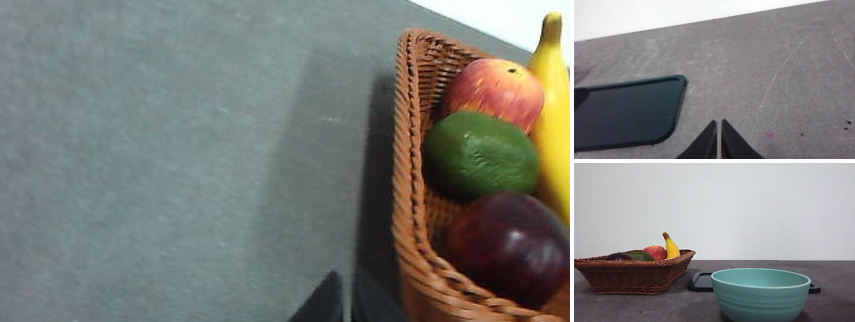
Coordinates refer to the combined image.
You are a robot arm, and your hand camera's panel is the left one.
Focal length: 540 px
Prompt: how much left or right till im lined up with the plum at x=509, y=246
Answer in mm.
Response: 77 mm to the right

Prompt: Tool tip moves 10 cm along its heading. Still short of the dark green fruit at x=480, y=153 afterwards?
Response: yes

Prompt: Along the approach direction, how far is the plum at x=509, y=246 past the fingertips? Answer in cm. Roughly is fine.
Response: around 13 cm

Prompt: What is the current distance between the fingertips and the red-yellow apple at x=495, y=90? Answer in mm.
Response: around 287 mm

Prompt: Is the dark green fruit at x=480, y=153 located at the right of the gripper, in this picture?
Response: yes

